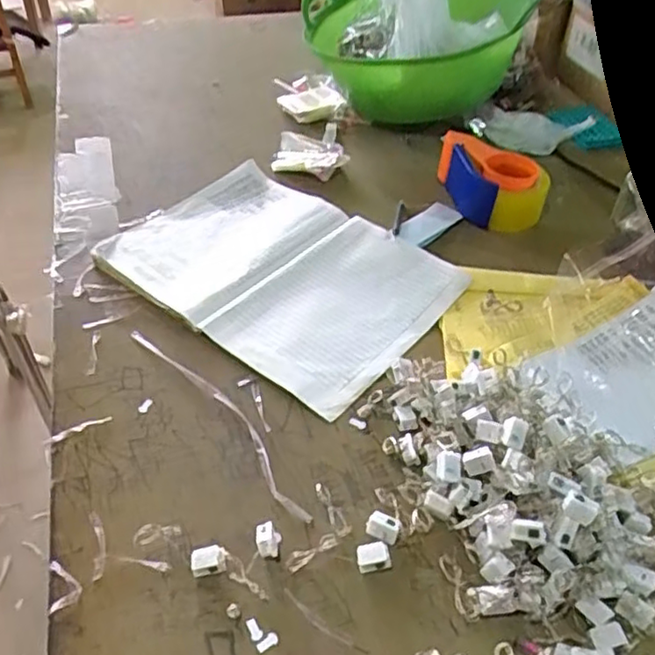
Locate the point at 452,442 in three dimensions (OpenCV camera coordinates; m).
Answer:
(0.115, 0.106, 0.611)

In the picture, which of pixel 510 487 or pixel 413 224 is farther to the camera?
pixel 413 224

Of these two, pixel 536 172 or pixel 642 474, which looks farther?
pixel 536 172

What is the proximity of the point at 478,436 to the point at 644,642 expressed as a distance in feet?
0.690

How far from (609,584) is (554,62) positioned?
3.537 ft

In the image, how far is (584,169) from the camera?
3.594ft

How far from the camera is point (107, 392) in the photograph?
0.704 metres

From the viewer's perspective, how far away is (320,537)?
1.929 ft

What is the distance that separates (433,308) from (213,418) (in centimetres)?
30.0

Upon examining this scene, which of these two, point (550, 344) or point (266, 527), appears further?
point (550, 344)

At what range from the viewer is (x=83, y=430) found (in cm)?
66.2

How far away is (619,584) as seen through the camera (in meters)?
0.550

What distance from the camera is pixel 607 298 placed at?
31.29 inches

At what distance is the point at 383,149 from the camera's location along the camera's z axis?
115.3cm

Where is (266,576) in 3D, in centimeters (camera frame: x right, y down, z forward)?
(-5.1, 20.9, 55.6)

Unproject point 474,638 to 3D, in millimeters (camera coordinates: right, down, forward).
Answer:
(117, 248, 529)

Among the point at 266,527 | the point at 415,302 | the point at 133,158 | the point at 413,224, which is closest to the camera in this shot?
the point at 266,527

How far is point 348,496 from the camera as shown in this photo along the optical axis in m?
0.621

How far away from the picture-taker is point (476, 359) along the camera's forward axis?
2.387 ft

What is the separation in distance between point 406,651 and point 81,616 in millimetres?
261

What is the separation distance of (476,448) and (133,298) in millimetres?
443

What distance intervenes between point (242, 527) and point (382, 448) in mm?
156

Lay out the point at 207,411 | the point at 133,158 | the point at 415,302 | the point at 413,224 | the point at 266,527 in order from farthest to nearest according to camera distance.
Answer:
1. the point at 133,158
2. the point at 413,224
3. the point at 415,302
4. the point at 207,411
5. the point at 266,527
